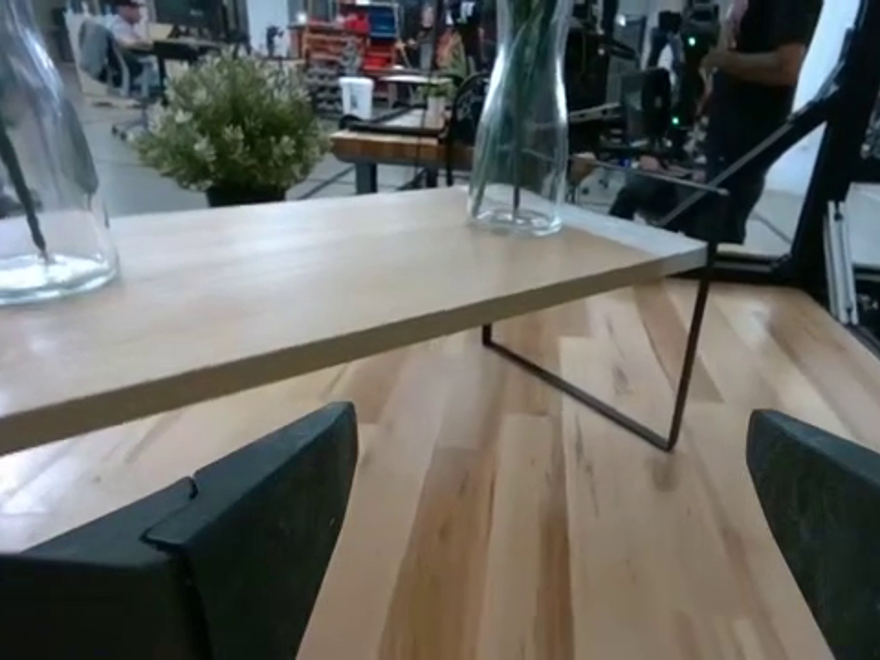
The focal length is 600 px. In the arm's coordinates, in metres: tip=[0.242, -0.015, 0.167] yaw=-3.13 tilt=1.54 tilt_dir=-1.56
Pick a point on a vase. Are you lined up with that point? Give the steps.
Vase: pixel (523, 134)
Spot straight below the gripper: below the image
Error right in the image ≈ -0.003 m
Error up in the image ≈ 0.262 m
Image right, in the arm's axes = (cos(yaw), sin(yaw)) = (cos(-3.13), sin(-3.13)) = (-1.000, -0.012)
Image up, in the arm's axes = (-sin(yaw), cos(yaw)) = (0.012, -1.000)
Move = error right × image right + error up × image up = -0.003 × (-1.000, -0.012) + 0.262 × (0.012, -1.000) = (0.006, -0.262) m
Goal = tip + move = (0.242, -0.015) + (0.006, -0.262) = (0.248, -0.277) m
Length of the move = √(0.006² + (-0.262)²) = 0.262 m
Lined up (within 0.02 m)? 0.262 ≥ 0.02, so no
